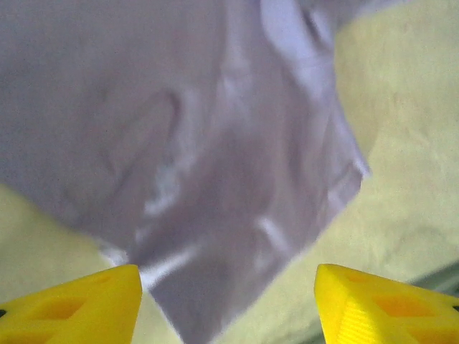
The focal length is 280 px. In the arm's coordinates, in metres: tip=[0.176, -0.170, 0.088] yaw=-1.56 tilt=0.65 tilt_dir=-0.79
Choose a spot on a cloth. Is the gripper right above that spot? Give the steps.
Cloth: pixel (177, 129)
Where the gripper would land: (166, 236)
Offset right in the picture: about 0.007 m
Offset up in the picture: about 0.058 m
Picture right, in the arm's axes = (cos(yaw), sin(yaw)) = (cos(-1.56), sin(-1.56)) = (0.011, -1.000)
Picture up, in the arm's axes = (-sin(yaw), cos(yaw)) = (1.000, 0.011)
Move = offset right * picture right + offset up * picture up = 0.007 * (0.011, -1.000) + 0.058 * (1.000, 0.011) = (0.058, -0.006) m
Goal = tip + move = (0.176, -0.170) + (0.058, -0.006) = (0.234, -0.176) m
Distance to move = sqrt(0.058^2 + (-0.006)^2) = 0.058 m
Lined up (within 0.02 m)? 0.058 >= 0.02, so no
